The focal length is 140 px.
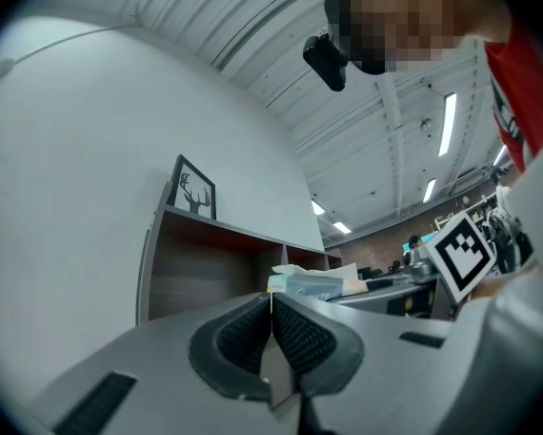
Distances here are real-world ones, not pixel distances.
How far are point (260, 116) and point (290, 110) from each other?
57.9 cm

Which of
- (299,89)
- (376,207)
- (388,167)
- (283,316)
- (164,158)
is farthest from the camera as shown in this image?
(376,207)

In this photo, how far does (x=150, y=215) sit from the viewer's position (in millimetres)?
282

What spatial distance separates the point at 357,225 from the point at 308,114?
4299mm

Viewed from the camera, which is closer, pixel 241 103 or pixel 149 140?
pixel 149 140

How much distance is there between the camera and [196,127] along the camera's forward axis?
0.51 m

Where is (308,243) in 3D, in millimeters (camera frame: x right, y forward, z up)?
(216, 825, -154)

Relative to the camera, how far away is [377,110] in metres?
1.41

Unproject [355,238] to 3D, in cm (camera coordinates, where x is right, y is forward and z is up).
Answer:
(309.7, 484.0, -78.2)

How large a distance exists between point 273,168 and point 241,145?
254mm

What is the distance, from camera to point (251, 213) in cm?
56.3

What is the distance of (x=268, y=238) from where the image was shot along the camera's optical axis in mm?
359

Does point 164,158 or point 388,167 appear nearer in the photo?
point 164,158

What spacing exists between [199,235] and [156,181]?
207 millimetres

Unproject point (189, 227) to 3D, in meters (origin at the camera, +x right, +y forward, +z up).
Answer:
(-0.159, 0.253, -0.019)

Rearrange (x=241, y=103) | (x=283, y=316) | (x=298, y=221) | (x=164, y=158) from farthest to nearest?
(x=241, y=103)
(x=298, y=221)
(x=164, y=158)
(x=283, y=316)

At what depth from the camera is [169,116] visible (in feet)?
1.35

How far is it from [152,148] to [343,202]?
11.890ft

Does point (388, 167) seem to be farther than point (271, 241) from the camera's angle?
Yes

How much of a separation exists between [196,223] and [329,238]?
5236 millimetres

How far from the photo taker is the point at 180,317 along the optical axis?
59 mm

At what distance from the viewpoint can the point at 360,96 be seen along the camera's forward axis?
1.29m

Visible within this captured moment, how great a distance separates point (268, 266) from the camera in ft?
1.34
